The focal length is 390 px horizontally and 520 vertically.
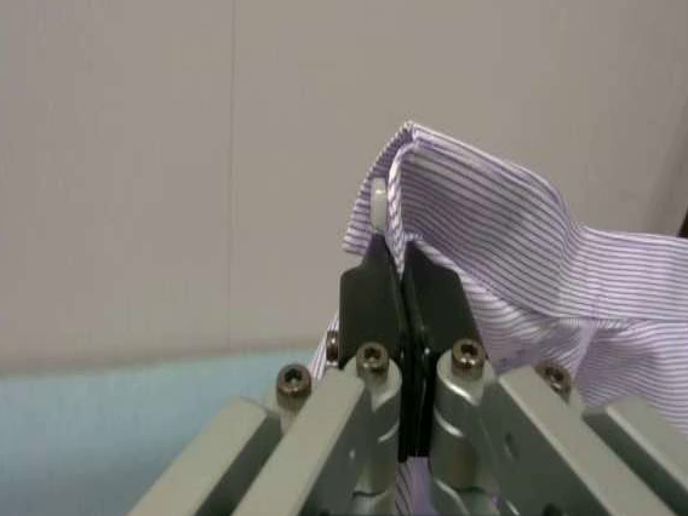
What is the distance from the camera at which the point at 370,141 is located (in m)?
0.46

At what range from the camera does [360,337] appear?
10.4cm

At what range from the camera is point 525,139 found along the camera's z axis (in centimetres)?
52.3

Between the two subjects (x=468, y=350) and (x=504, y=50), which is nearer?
(x=468, y=350)

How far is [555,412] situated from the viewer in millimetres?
71

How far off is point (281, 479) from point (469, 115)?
0.48 m

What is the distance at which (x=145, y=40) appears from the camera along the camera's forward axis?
1.190 feet

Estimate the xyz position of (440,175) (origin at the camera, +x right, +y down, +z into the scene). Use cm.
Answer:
(3.2, -2.1, 13.2)

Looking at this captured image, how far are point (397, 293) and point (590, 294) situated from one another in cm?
8.6

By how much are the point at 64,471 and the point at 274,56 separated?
384 mm

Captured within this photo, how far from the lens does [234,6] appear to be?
1.238 feet

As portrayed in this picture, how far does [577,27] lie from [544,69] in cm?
5.5

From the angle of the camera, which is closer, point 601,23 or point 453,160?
point 453,160

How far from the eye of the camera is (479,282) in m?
0.15

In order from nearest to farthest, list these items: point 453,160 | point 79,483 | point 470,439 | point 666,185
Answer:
point 470,439, point 453,160, point 79,483, point 666,185

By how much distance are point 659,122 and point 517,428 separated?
0.70 meters

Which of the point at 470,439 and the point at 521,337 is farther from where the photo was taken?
the point at 521,337

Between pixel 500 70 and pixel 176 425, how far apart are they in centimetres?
49.2

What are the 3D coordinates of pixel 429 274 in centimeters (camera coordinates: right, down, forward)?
(2.7, 0.4, 12.3)

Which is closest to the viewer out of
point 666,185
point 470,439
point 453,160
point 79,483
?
point 470,439

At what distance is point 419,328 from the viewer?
10.4 centimetres

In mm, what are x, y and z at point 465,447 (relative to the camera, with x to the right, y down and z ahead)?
(29, 34, 93)

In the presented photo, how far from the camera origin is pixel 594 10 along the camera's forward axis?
0.49 meters
